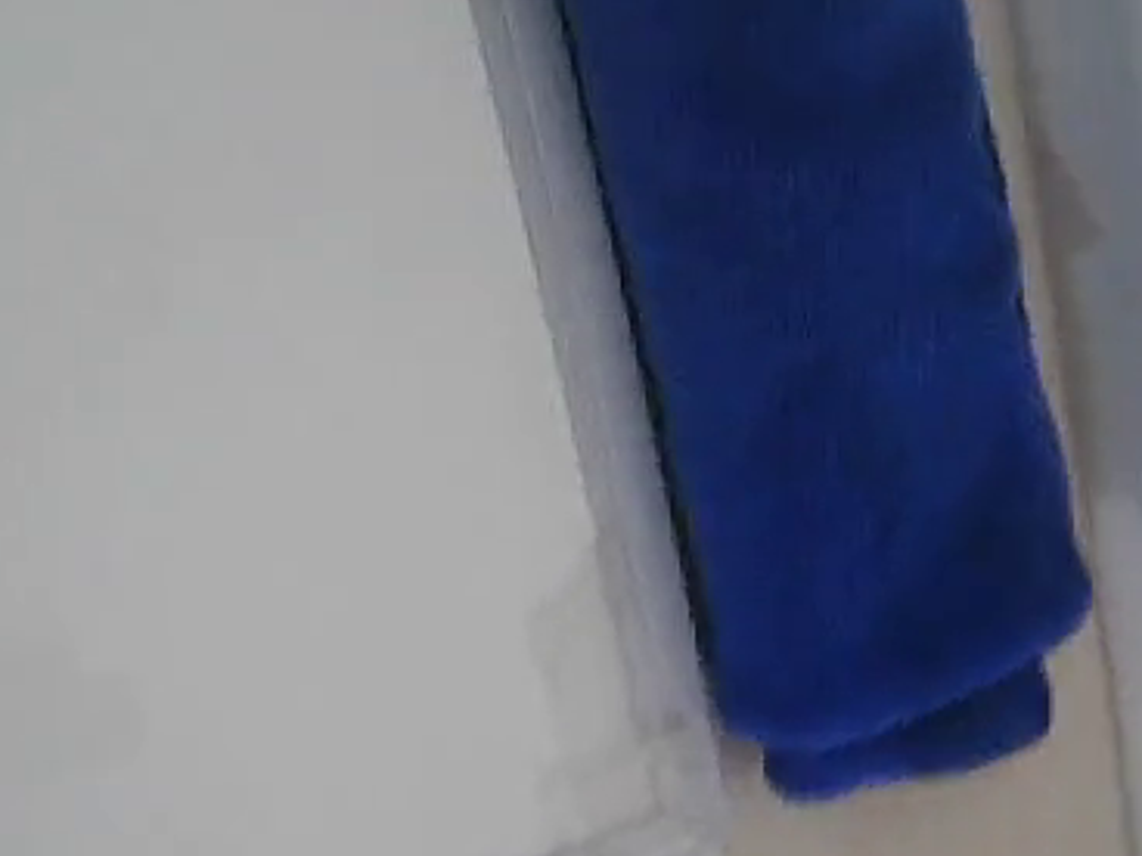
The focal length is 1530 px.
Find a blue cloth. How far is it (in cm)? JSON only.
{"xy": [780, 88], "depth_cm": 23.5}
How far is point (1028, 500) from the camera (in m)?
0.264
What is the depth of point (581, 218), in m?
0.254
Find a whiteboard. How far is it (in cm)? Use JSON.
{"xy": [107, 575], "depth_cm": 22.2}
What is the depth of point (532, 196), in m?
0.250
